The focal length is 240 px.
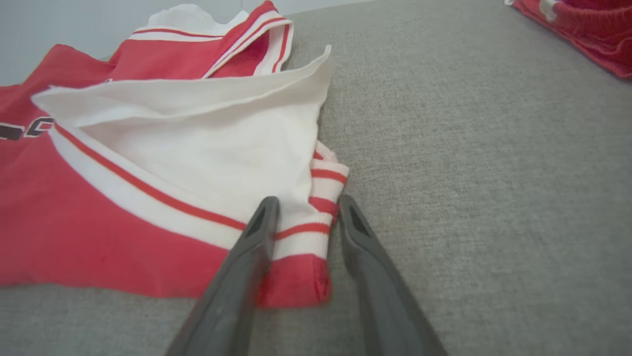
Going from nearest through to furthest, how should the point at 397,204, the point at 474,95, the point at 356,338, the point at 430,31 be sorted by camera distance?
the point at 356,338 < the point at 397,204 < the point at 474,95 < the point at 430,31

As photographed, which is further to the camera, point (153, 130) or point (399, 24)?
point (399, 24)

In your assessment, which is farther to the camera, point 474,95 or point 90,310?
point 474,95

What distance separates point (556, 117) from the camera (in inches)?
4.34

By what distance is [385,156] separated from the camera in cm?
11.0

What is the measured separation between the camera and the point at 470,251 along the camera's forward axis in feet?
0.271

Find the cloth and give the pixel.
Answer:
(582, 29)

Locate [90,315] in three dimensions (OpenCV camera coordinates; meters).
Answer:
(-0.088, 0.046, 0.089)

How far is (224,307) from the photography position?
63 mm

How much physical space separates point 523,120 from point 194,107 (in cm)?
16.9

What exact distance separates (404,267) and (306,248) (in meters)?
0.035

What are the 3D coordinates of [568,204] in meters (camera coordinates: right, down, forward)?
(0.094, 0.003, 0.087)

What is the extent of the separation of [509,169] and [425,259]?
0.055 metres

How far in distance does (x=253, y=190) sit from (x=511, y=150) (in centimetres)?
11.6

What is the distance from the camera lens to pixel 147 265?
0.098 metres

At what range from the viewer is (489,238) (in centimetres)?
8.4

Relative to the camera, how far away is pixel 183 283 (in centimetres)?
9.3

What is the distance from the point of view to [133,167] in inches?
4.81

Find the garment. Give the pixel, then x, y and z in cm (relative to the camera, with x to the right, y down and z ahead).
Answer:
[98,222], at (-10.3, 1.2, 11.0)
